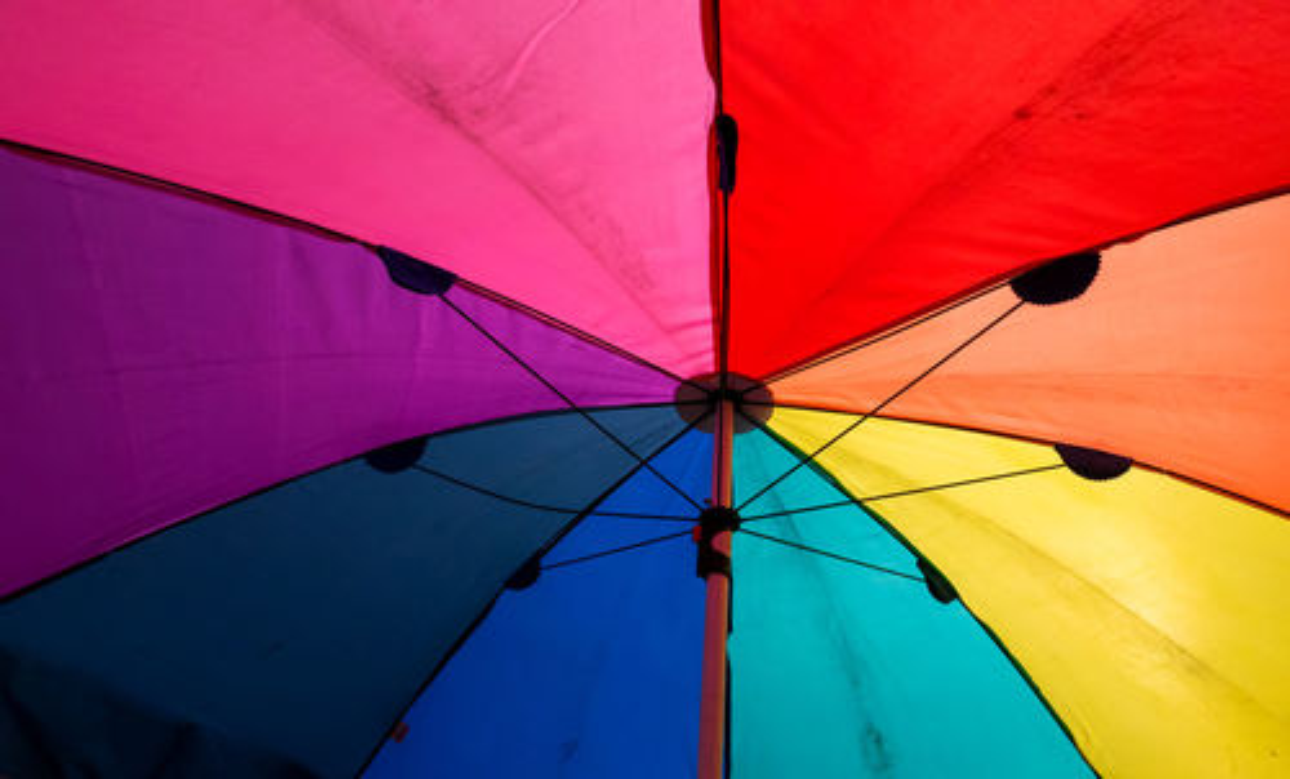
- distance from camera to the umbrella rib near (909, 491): 86.2 cm
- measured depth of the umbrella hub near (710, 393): 90.8 cm
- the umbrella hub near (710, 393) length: 10.7 cm
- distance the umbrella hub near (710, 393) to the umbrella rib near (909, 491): 23.4 cm
